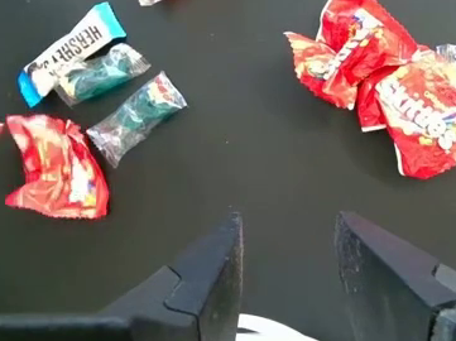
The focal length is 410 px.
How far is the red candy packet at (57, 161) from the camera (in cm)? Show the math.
Actual size ~ 7.2 cm
Opposite edges: (57, 119), (57, 216)
Size in pixels = 216 - 119 = 97 px
Depth = focal length * actual size / size in pixels = 410 * 7.2 / 97 = 30.4 cm
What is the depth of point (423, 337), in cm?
6.2
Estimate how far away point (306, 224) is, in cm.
26.9
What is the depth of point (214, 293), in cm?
6.6
